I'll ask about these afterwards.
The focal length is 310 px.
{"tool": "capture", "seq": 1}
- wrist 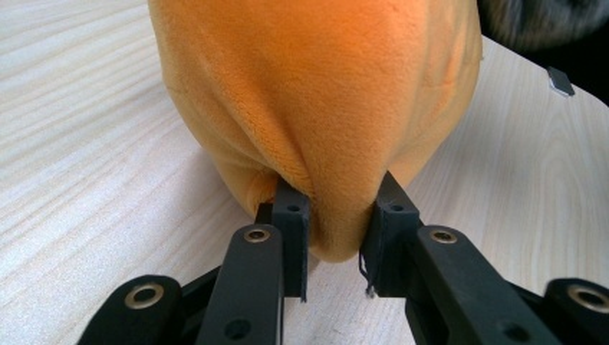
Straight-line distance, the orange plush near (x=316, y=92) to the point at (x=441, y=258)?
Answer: 4.4 cm
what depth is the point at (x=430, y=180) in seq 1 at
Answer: 18.7 cm
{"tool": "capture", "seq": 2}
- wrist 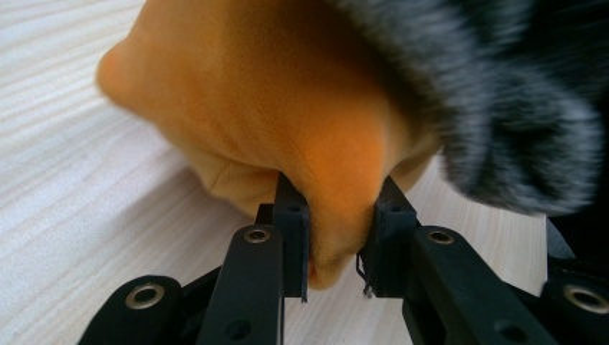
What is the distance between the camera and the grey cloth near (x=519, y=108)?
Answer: 7.6 cm
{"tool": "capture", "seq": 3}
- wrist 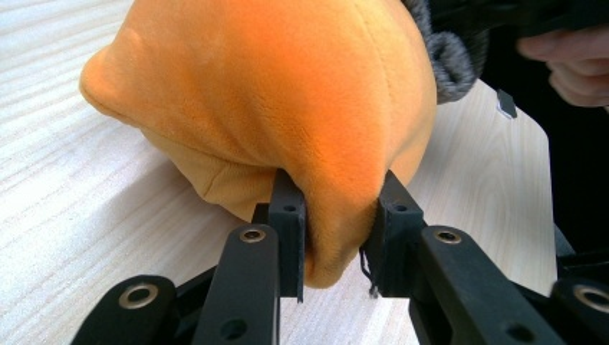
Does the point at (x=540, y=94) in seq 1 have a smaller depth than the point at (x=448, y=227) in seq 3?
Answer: No
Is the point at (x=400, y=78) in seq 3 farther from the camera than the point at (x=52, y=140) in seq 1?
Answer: No
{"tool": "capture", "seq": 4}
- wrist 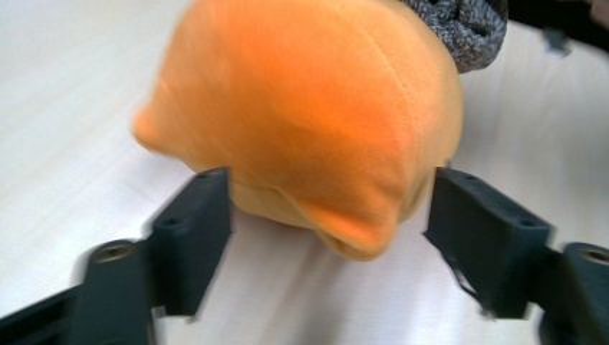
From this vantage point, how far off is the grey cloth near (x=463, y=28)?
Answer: 14.7 cm
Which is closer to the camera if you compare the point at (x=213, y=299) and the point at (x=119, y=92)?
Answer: The point at (x=213, y=299)
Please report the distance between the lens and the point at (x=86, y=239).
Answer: 14.6 cm
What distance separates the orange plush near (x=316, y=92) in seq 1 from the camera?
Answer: 7.0 cm
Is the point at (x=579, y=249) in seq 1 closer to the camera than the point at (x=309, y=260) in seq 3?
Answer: No
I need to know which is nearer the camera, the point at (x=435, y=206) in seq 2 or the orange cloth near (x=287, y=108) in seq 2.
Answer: The orange cloth near (x=287, y=108) in seq 2
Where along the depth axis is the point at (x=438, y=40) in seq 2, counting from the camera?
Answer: 6.8 cm
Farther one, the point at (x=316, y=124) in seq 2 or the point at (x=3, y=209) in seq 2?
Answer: The point at (x=3, y=209) in seq 2
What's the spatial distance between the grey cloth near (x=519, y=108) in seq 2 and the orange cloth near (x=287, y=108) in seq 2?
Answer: 5.7 cm
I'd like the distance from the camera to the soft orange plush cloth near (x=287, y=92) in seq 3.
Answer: 7.4 cm
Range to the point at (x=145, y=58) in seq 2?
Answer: 8.7 cm
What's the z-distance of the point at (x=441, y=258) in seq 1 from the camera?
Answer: 6.2 cm
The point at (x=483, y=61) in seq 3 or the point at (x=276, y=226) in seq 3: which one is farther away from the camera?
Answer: The point at (x=483, y=61) in seq 3
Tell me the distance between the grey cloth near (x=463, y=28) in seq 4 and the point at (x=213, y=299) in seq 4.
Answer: 17.1 cm
